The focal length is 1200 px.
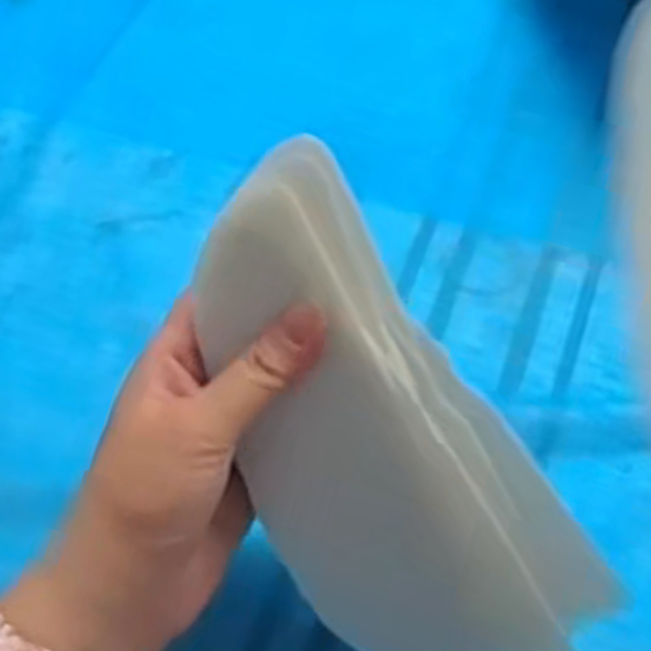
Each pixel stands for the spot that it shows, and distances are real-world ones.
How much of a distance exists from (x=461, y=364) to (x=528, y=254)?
0.07 meters

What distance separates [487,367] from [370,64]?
0.20 metres

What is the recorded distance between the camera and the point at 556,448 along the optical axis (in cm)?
49.9

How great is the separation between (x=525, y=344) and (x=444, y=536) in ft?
0.48

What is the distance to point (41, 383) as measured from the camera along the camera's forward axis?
1.669ft

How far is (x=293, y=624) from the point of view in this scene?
0.45m

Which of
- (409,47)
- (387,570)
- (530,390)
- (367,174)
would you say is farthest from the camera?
(409,47)

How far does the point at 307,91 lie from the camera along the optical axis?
0.62 meters

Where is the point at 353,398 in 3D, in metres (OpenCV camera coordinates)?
(0.009, 0.023, 0.393)

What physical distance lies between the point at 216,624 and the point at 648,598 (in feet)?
0.52

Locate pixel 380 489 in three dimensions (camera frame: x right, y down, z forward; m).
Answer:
(0.018, 0.053, 0.403)

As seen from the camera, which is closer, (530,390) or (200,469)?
(200,469)

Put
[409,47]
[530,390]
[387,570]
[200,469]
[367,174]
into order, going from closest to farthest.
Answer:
[200,469] < [387,570] < [530,390] < [367,174] < [409,47]

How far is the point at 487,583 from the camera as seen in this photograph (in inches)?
15.94

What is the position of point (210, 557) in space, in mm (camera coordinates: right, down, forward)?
(-38, 75, 399)

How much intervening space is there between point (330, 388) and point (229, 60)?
0.30 meters

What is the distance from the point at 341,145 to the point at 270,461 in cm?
23.5

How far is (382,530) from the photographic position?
40.9 cm

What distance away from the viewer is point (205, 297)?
0.40 meters

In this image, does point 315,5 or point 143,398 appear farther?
point 315,5

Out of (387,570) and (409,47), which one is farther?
(409,47)

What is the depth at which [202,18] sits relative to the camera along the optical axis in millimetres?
657

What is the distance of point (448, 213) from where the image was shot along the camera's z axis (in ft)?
1.86
